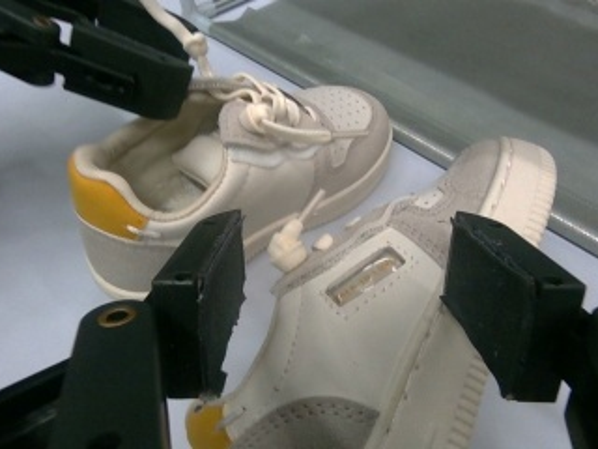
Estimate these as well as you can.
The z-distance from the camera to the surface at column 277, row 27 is 31.6 centimetres.
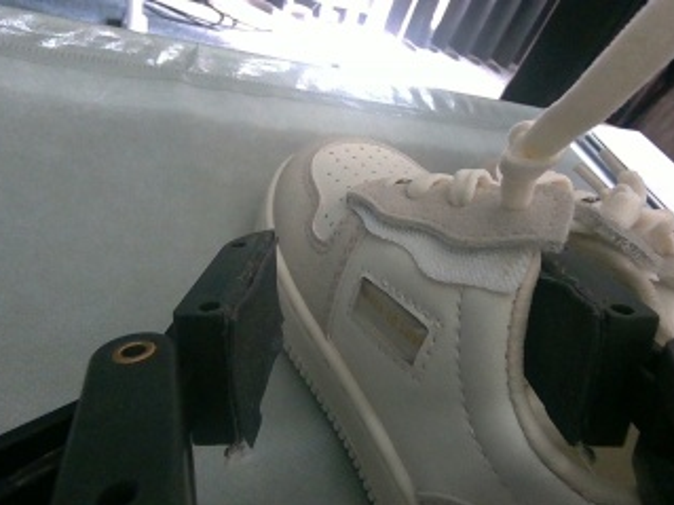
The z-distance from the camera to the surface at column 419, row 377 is 10.0 centimetres.
